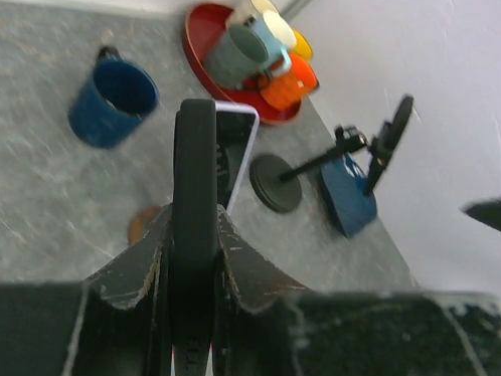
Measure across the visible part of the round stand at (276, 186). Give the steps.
Physical size ≈ 10.6 cm
Endpoints: (261, 155), (289, 211)
Apparent size = √((289 − 261)² + (211 − 155)²) = 63 px
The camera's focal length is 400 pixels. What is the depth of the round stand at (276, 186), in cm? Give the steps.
Distance = focal length × physical size / apparent size = 400 × 10.6 / 63 = 67.3 cm
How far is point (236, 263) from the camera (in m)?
0.09
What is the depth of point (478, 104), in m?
0.74
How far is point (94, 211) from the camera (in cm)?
46.0
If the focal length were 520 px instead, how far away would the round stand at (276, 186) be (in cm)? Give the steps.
Distance = focal length × physical size / apparent size = 520 × 10.6 / 63 = 87.5 cm
